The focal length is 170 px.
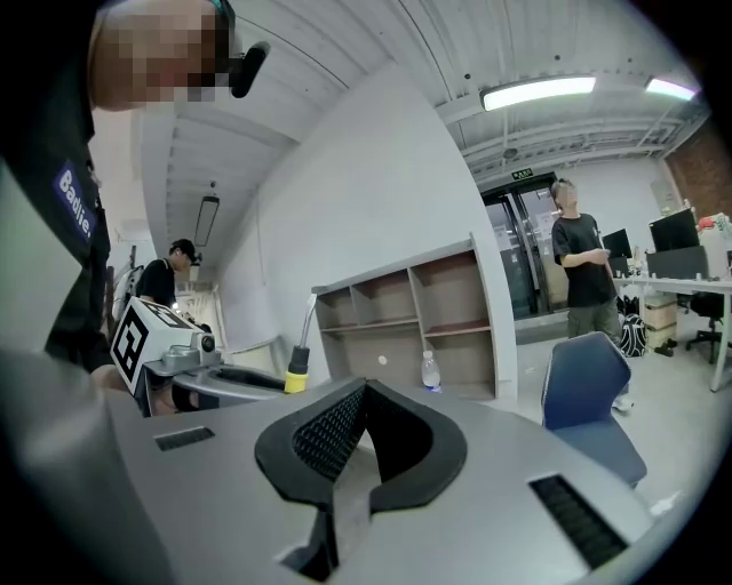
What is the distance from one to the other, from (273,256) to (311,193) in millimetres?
709

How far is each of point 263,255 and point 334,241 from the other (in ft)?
3.55

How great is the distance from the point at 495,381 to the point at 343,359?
83.8cm

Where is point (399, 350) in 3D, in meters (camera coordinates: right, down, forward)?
(0.162, 0.290, 0.843)

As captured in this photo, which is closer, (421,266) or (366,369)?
(421,266)

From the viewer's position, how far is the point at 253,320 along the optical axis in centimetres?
193.4

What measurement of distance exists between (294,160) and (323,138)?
1.285 feet

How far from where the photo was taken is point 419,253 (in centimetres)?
74.4

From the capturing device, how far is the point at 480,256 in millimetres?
599

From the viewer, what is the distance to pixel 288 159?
4.416 ft

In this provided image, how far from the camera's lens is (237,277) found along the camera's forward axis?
7.409 feet

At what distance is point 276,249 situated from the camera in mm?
1472

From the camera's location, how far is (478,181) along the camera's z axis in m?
2.29

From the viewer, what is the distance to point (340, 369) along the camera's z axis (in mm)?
1026

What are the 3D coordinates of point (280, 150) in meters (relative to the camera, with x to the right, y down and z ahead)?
(-0.912, -1.504, 1.397)

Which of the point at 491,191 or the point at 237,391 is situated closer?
the point at 237,391

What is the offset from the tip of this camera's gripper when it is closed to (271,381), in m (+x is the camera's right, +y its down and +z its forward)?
(-0.091, 0.037, 0.046)

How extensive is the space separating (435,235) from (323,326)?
2.548 ft

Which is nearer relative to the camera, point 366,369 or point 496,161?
point 366,369

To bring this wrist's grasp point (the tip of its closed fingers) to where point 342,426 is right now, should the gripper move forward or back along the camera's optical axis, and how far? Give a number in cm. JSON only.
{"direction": "back", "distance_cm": 3.0}

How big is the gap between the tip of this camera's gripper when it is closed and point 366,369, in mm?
955

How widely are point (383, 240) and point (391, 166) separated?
0.41m

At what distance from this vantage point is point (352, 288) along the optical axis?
82.7 centimetres

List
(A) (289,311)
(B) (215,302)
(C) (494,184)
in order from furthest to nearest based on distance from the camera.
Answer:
(B) (215,302)
(C) (494,184)
(A) (289,311)

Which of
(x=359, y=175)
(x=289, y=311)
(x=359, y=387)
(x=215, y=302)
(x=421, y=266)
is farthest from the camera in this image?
(x=215, y=302)

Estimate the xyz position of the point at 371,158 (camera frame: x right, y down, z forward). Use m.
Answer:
(0.020, -0.772, 0.843)

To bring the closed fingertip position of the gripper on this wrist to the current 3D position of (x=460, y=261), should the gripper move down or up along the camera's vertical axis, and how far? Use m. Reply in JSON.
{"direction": "up", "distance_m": 0.183}
